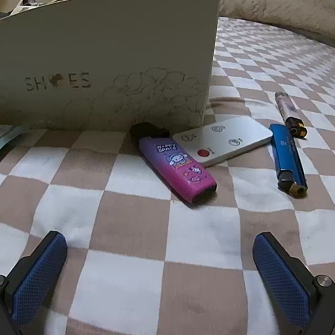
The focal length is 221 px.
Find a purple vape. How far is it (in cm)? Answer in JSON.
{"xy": [177, 168], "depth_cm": 13.1}
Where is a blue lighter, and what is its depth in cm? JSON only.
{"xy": [287, 157], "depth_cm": 14.4}
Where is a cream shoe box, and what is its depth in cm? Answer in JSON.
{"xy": [81, 65], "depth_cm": 14.2}
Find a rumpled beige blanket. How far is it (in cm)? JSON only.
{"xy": [266, 8], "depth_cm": 68.6}
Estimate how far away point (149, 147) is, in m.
0.148
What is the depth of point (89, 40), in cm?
12.8
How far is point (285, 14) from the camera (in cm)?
67.8
